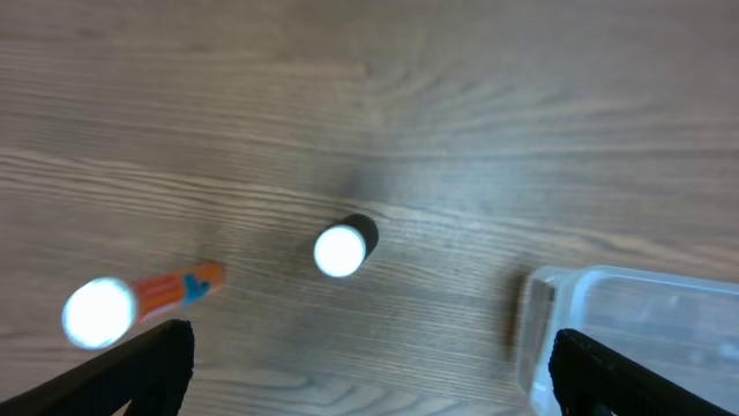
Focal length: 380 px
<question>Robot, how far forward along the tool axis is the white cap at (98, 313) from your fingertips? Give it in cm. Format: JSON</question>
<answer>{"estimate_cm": 7.9}</answer>
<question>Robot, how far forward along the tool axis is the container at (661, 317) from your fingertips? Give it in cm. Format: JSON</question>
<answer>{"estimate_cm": 17.8}</answer>
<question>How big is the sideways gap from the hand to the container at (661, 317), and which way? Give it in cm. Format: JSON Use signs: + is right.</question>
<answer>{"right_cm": 25.1}</answer>
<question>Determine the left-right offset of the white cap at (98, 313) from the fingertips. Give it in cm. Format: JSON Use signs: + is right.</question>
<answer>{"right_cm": -14.2}</answer>
